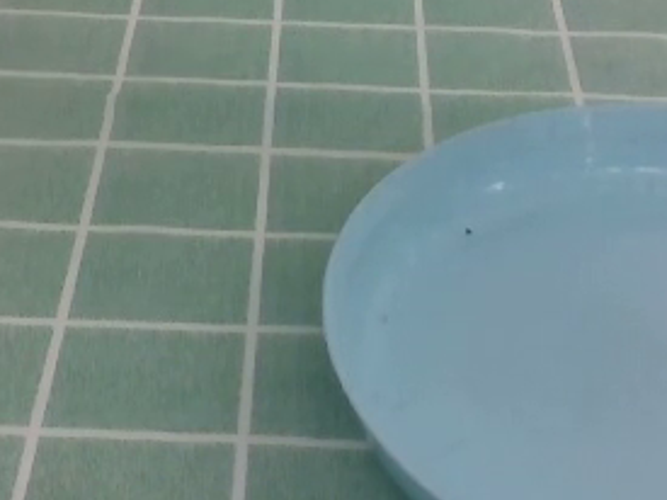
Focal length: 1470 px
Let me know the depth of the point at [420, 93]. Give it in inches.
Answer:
20in
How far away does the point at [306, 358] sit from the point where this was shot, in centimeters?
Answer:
40cm
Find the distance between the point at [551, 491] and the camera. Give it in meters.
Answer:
0.37m
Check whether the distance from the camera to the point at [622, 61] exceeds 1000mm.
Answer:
no
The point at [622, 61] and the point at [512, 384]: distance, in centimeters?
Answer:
18cm
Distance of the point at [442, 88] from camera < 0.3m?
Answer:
no
